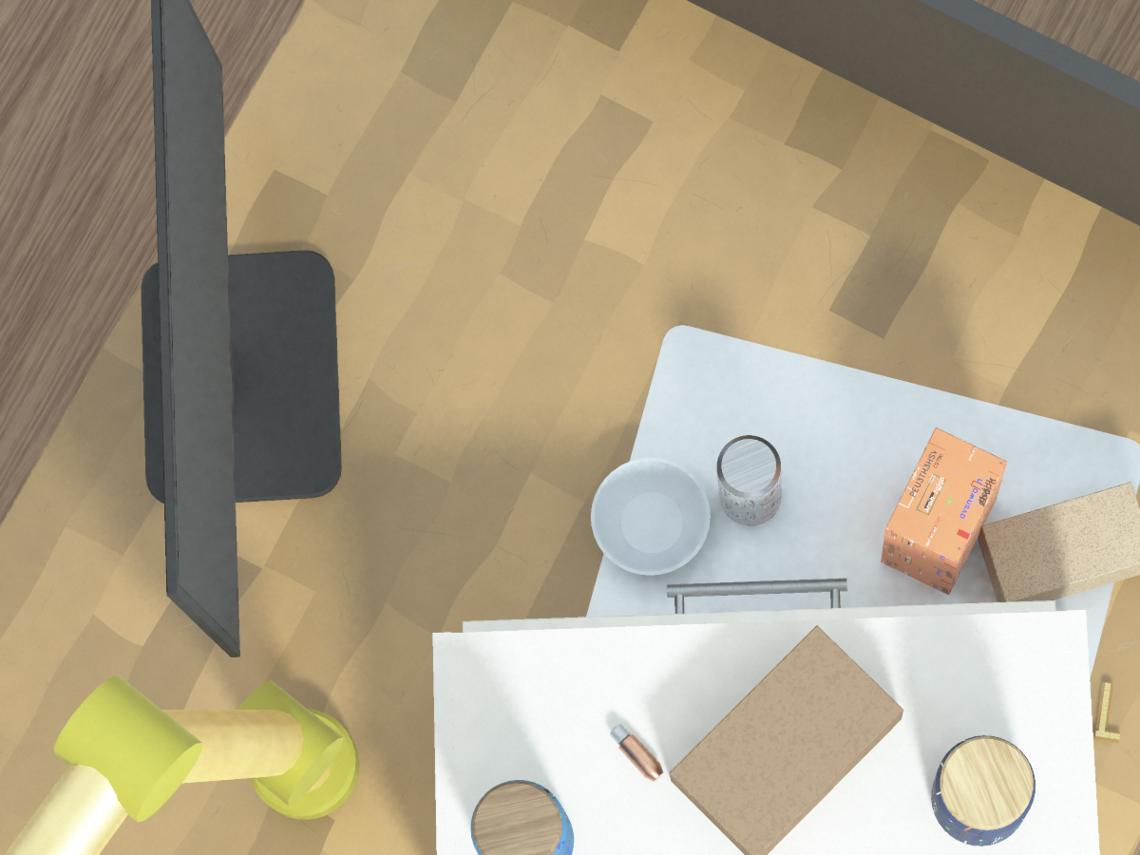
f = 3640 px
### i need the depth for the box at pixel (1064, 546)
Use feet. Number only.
9.9

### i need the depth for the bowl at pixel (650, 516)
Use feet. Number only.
10.2

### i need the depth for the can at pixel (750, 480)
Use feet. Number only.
9.8

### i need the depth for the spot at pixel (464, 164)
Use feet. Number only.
10.5

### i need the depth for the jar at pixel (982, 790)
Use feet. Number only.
9.1

